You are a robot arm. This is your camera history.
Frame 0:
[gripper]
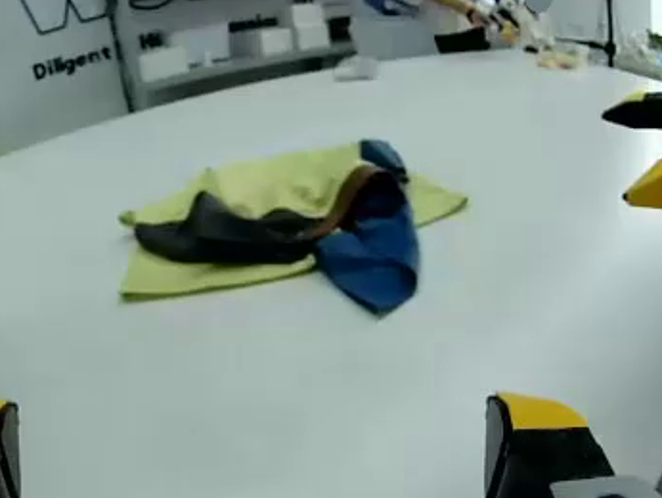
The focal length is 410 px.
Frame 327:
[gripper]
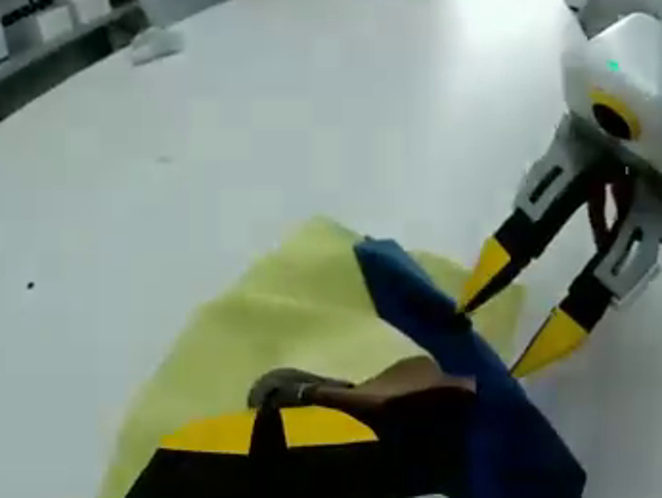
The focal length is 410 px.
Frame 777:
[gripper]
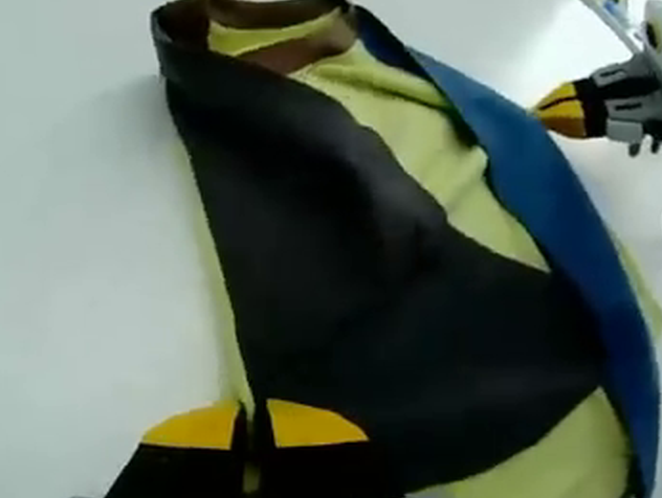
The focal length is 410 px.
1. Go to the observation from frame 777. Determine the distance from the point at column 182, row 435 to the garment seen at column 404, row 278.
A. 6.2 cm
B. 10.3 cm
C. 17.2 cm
B. 10.3 cm
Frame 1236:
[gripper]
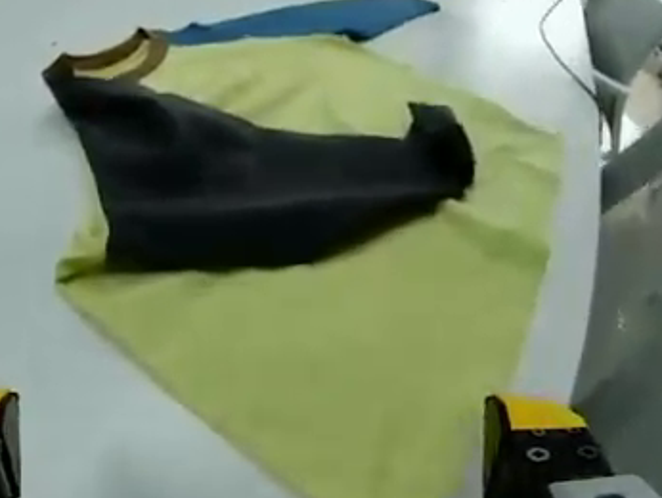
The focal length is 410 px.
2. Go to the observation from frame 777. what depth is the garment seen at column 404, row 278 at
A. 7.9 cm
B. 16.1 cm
B. 16.1 cm
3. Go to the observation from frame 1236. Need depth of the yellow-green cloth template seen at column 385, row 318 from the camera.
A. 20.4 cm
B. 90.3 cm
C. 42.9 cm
A. 20.4 cm
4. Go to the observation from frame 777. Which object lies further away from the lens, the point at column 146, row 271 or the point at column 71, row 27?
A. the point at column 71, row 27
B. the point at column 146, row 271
A. the point at column 71, row 27
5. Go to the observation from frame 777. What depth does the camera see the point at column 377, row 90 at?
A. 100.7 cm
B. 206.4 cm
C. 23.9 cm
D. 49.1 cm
C. 23.9 cm
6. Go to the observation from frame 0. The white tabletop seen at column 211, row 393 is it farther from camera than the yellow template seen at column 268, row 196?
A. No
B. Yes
A. No
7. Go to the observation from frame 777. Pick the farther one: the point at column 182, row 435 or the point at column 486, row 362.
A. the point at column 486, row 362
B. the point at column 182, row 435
A. the point at column 486, row 362
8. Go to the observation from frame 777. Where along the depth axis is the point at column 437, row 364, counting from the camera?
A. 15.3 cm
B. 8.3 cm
A. 15.3 cm
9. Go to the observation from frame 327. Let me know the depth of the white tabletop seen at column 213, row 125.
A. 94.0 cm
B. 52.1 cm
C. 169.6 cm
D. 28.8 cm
B. 52.1 cm
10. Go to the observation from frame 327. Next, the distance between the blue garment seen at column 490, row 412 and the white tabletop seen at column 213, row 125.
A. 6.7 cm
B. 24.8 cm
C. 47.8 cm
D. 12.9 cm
C. 47.8 cm
